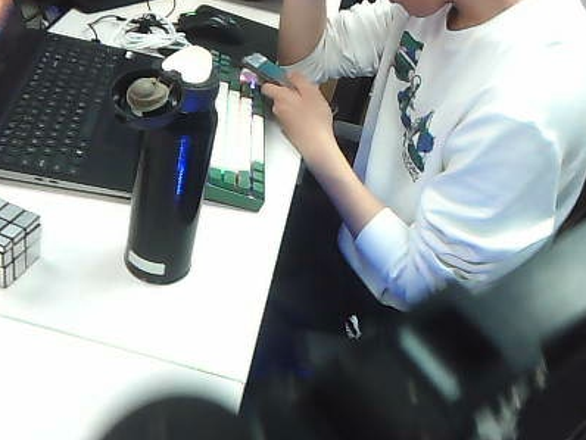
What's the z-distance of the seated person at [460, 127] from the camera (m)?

0.849

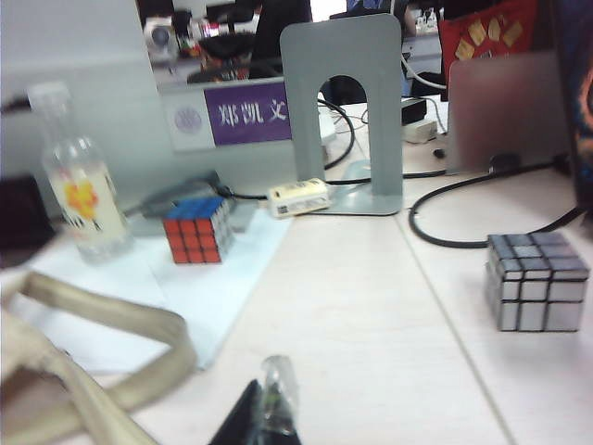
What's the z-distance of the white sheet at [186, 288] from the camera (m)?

0.444

